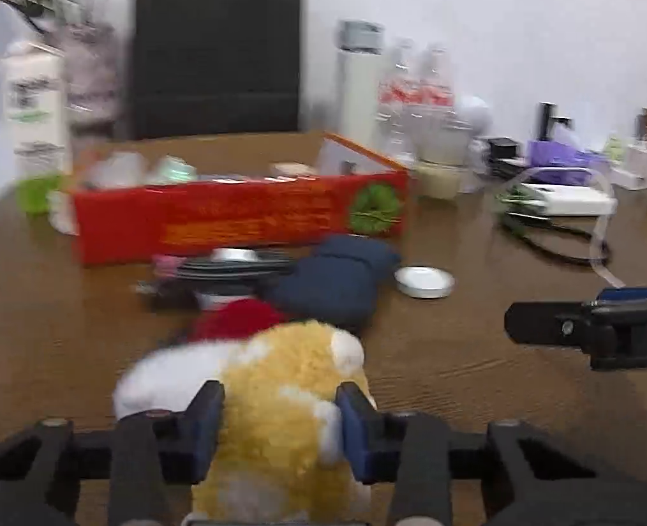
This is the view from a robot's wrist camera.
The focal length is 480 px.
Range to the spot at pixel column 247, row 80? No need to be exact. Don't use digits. Sixty-four centimetres
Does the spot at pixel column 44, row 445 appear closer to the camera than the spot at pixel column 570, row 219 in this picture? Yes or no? Yes
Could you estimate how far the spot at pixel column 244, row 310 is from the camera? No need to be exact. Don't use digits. Twenty-eight centimetres
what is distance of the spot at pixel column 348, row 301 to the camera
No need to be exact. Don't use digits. Thirty-one centimetres
